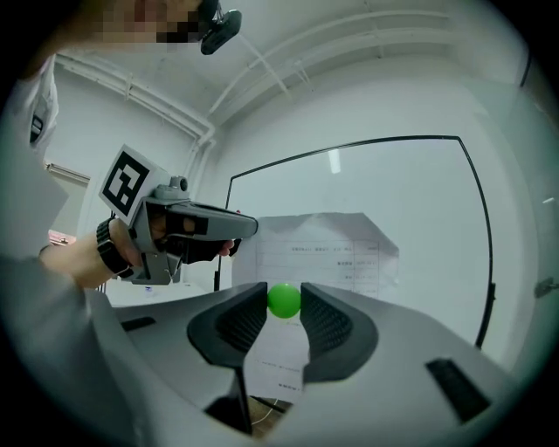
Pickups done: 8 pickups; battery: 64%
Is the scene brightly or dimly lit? Fairly brightly lit
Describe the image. A fisheye view shows a gripper holding a small round green object in front of printed paper and a whiteboard, with a person on the left holding a grey device that has a black-and-white marker.
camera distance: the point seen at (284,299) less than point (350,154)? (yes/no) Yes.
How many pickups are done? 8 pickups
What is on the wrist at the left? A black watch
